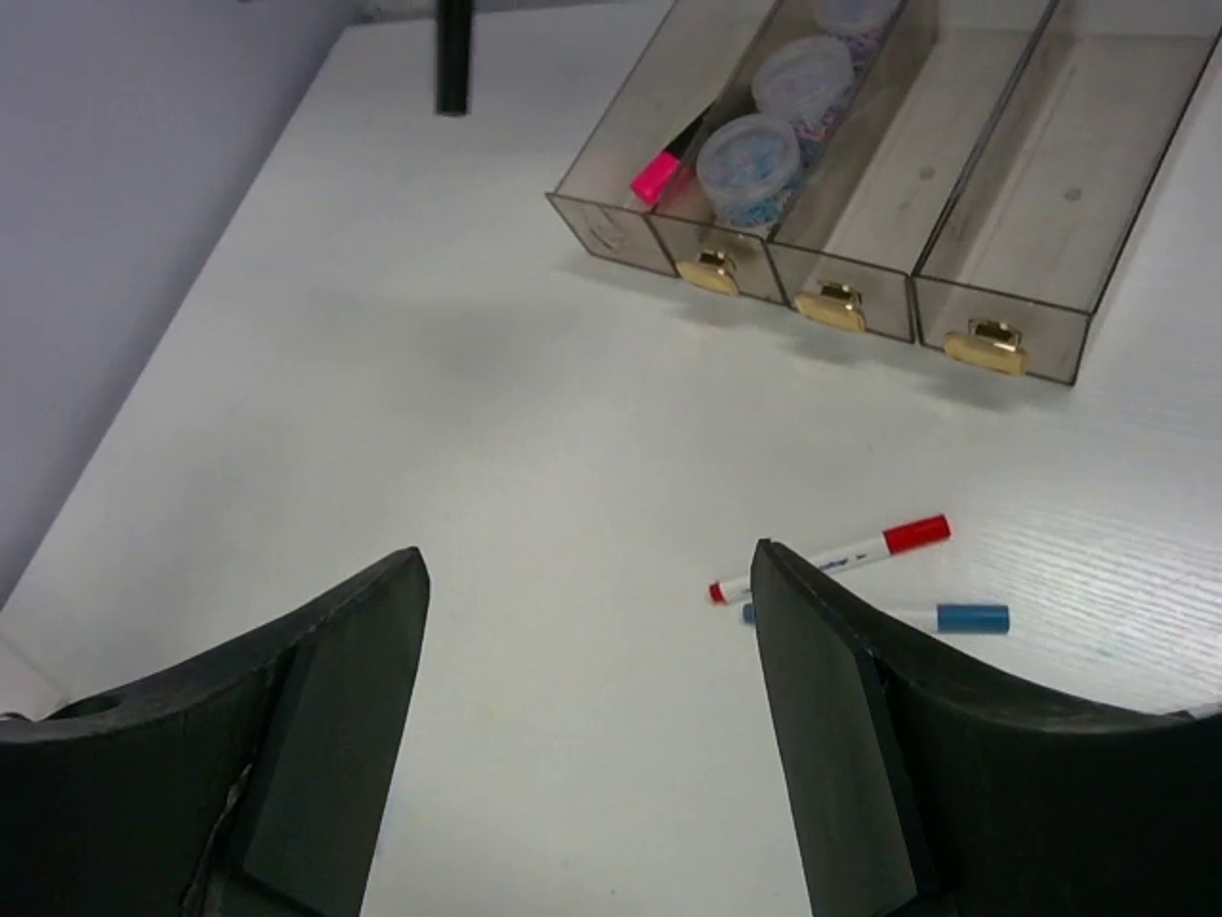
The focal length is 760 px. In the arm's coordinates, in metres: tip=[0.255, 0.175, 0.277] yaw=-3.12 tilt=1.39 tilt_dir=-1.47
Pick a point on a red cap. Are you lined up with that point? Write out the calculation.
Red cap: pixel (909, 535)
Where the gripper would land if lowered straight down: (826, 738)
Gap right in the image ≈ 0.055 m
Gap up in the image ≈ 0.089 m
Image right, in the arm's axes = (cos(yaw), sin(yaw)) = (cos(-3.12), sin(-3.12)) = (-1.000, -0.022)
Image up, in the arm's axes = (-sin(yaw), cos(yaw)) = (0.022, -1.000)
Move = gap right · image right + gap up · image up = 0.055 · (-1.000, -0.022) + 0.089 · (0.022, -1.000) = (-0.053, -0.090) m
New position = tip + move = (0.255, 0.175) + (-0.053, -0.090) = (0.202, 0.085) m
Distance to move = √((-0.053)² + (-0.090)²) = 0.104 m
Lined up (within 0.02 m)? 0.104 ≥ 0.02, so no
